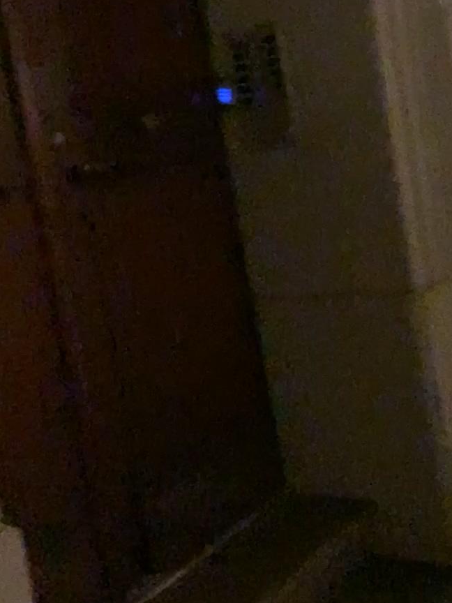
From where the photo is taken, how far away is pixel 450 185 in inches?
114

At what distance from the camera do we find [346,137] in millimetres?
2849

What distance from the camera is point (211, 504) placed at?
9.59 feet

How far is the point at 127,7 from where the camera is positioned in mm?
2732

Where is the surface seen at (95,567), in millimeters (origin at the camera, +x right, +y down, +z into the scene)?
(-289, 589, 2578)

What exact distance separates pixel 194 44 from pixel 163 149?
0.34m

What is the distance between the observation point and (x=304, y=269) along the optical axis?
3028mm

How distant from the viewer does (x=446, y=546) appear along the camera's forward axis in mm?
2956

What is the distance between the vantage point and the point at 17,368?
7.95ft

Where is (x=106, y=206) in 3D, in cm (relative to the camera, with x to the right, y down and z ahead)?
(-28, -23, 265)

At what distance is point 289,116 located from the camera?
295 cm

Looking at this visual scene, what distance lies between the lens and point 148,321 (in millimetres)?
2759

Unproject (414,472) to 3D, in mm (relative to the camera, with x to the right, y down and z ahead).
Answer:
(496, 448, 2954)
